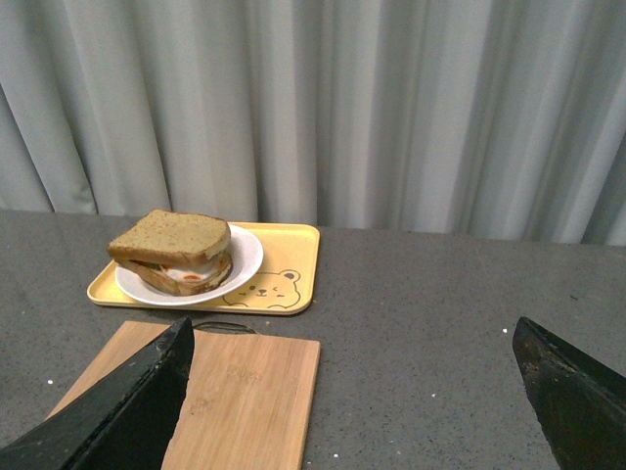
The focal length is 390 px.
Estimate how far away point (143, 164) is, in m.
0.675
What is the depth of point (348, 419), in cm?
37.5
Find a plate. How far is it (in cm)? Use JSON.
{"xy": [246, 249], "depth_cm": 58.6}
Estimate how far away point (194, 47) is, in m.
0.562
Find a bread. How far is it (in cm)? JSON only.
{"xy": [174, 250], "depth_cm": 48.6}
